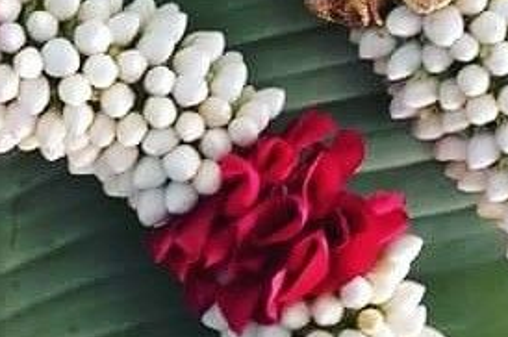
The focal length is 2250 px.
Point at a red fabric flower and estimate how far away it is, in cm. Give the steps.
Pixel: (280, 226)
Endpoints: (180, 282), (362, 160)
Apparent span = sqrt((362 - 180)**2 + (282 - 160)**2) = 219 px
Actual span ~ 5.1 cm
Distance from the camera = focal length * actual span / apparent span = 2250 * 5.1 / 219 = 52.4 cm
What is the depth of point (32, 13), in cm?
53.2
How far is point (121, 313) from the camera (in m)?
0.56
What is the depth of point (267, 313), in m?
0.53
